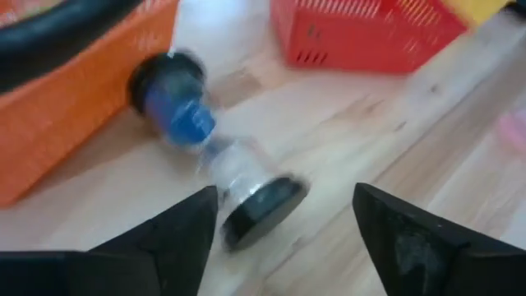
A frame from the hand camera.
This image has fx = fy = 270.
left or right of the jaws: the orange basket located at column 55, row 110 left
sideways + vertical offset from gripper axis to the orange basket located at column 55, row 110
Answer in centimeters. 10.2 centimeters left / 3.2 centimeters up
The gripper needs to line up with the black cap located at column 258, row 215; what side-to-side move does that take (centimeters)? 1.3 centimeters left
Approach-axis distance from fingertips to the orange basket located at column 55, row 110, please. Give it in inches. 0.7 inches
